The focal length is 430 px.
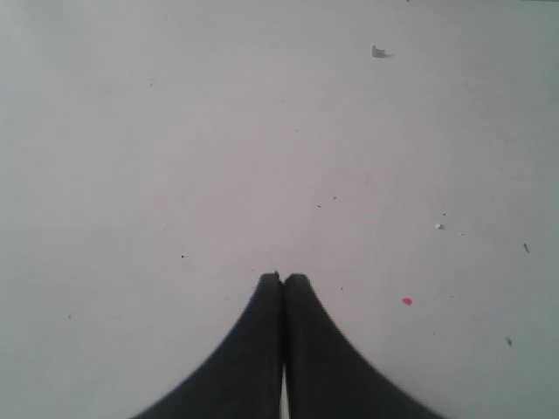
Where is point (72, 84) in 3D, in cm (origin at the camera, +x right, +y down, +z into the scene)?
(-22.8, -11.8, 48.4)

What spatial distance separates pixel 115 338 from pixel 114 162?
0.560 ft

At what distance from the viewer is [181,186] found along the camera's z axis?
348mm

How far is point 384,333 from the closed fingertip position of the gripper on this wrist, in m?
0.150

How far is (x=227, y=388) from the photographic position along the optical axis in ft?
0.218

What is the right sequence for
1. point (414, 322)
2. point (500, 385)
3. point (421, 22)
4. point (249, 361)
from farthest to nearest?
1. point (421, 22)
2. point (414, 322)
3. point (500, 385)
4. point (249, 361)

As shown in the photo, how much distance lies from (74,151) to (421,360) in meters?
0.326

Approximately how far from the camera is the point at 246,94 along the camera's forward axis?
17.91 inches

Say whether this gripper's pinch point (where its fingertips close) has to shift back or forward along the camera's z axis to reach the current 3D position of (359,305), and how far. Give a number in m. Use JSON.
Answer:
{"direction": "forward", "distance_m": 0.141}

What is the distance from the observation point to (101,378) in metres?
0.234

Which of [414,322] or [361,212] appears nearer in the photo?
[414,322]

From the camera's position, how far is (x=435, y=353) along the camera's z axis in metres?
0.239

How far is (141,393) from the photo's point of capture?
0.228 m

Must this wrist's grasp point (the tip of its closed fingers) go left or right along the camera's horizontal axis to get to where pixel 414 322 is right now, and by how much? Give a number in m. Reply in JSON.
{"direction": "right", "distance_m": 0.078}

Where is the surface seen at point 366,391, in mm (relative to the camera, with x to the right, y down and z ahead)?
(13, 31, 66)

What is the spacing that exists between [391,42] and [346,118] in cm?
18.3

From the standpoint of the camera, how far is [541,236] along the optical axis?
0.981 ft

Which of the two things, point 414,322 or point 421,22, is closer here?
point 414,322

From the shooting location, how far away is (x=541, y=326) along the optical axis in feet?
0.818

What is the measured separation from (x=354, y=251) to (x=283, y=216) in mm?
59

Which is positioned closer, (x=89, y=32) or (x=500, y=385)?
(x=500, y=385)

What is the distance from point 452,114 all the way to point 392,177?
0.382ft

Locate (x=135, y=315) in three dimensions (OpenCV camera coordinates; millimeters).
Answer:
(-86, 76, 262)

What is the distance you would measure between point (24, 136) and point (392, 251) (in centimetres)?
34.8

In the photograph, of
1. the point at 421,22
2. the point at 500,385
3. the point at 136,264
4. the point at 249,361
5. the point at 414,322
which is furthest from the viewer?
the point at 421,22

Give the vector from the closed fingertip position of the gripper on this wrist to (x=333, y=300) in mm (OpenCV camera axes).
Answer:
(32, 36, 144)

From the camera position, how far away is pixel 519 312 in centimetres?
25.7
